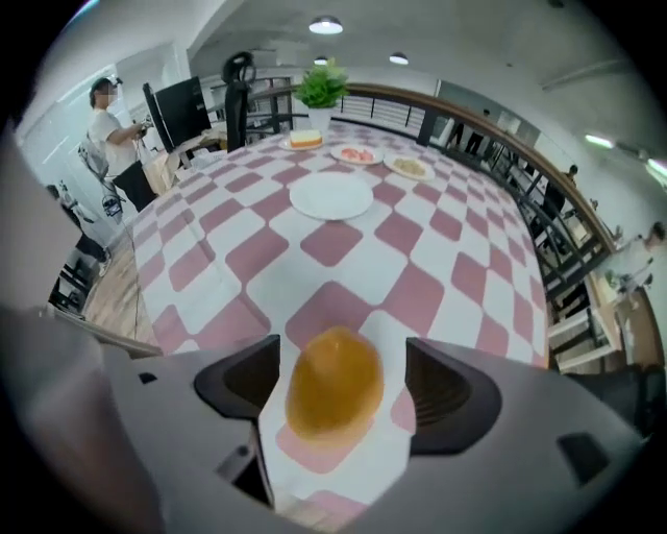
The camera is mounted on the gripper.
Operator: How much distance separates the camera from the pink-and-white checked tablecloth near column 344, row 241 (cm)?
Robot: 22.4
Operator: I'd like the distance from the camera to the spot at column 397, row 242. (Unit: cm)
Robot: 23.0
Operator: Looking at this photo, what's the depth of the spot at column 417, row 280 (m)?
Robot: 0.196
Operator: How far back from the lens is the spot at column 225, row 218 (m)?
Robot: 0.240
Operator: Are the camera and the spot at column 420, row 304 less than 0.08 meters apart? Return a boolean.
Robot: False
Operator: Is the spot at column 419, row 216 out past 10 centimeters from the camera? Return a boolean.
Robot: True
